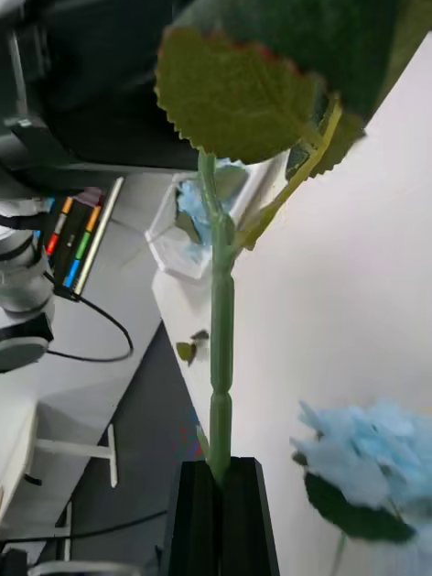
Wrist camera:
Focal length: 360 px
> Which lies at the greater depth: point (311, 246) or point (319, 417)?
Point (311, 246)
> is point (134, 194) closer than 580 cm to the camera
Reply YES or NO.
YES
> How far is point (72, 67) from where the picture was taken? Measure in cm.
14.0 cm
> Who's closer to the camera, point (65, 256) or point (149, 236)?
Point (149, 236)
> i need the depth for point (124, 296)
Measure in cm.
282.4 cm
> Point (149, 236) to point (72, 67), how far? Measure in cm.
84.1 cm
